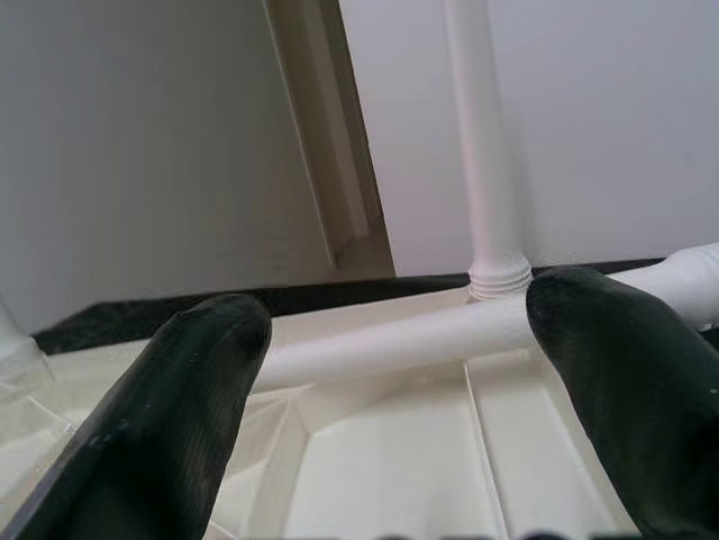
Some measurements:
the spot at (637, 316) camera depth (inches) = 3
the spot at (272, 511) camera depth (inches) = 10
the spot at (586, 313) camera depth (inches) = 3
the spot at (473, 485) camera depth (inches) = 10
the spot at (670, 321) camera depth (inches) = 3
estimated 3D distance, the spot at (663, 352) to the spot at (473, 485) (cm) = 21
